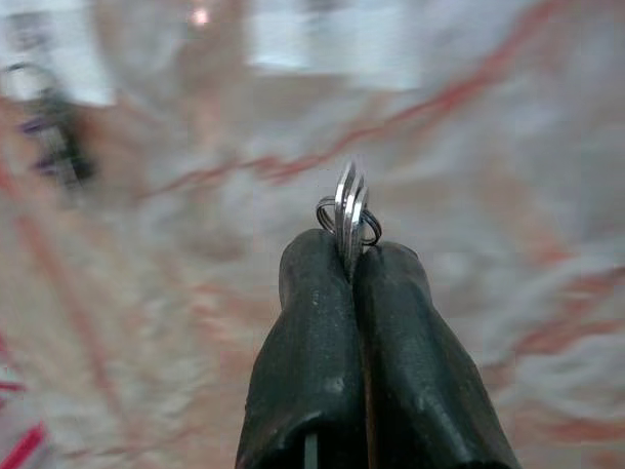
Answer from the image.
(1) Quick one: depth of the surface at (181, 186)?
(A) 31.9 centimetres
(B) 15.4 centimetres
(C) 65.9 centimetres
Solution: (A) 31.9 centimetres
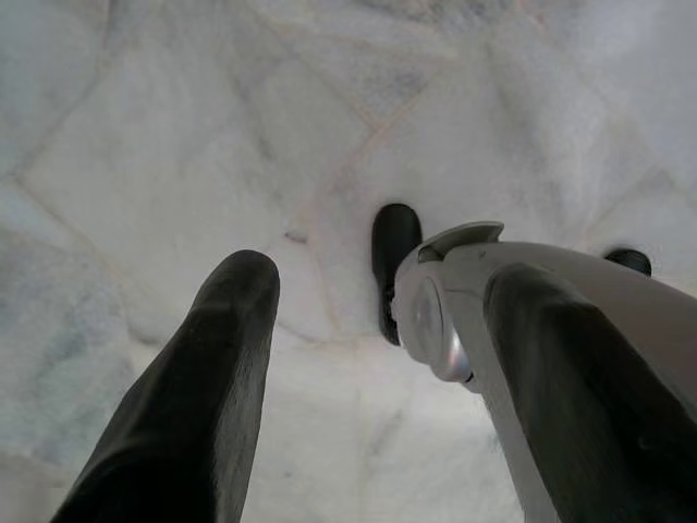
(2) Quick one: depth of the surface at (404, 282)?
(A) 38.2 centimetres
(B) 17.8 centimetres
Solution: (A) 38.2 centimetres
